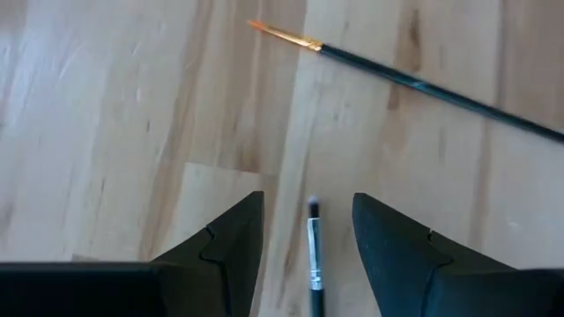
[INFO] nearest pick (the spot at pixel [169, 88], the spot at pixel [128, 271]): spot at pixel [128, 271]
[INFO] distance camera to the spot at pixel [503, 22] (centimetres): 13
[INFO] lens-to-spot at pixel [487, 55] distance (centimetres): 13
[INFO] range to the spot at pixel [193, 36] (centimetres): 13
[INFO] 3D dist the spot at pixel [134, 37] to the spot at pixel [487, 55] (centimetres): 17
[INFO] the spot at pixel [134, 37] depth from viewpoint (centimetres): 13
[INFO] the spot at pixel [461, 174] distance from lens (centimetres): 13
